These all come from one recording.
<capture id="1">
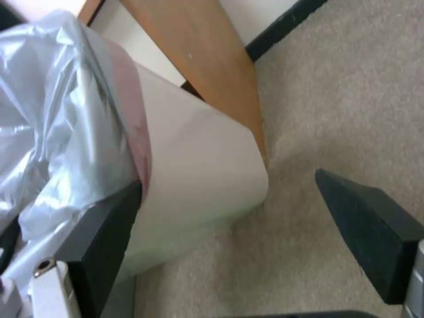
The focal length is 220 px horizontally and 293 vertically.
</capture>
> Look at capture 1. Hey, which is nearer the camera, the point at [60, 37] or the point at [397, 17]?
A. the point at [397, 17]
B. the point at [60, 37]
B
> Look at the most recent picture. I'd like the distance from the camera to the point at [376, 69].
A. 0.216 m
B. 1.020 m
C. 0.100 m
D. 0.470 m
D
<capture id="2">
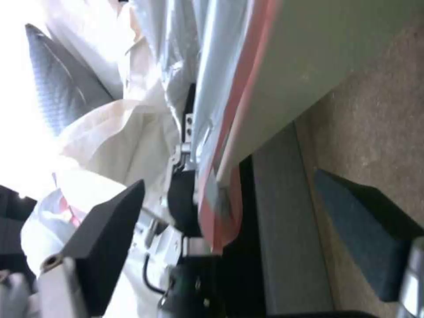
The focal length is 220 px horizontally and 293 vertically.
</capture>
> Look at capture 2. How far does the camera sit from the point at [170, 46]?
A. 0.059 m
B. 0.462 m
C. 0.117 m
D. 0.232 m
D
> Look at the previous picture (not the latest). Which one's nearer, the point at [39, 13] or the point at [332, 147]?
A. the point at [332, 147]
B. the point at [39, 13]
A
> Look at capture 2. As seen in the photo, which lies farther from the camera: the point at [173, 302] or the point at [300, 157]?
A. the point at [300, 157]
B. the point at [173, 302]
A
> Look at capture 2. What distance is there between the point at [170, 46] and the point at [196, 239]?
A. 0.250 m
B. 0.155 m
B
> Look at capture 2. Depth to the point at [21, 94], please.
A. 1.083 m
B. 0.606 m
B
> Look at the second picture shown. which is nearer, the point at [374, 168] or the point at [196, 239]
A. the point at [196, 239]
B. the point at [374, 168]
A
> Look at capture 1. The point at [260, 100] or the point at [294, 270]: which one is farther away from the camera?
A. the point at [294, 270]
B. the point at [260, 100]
B
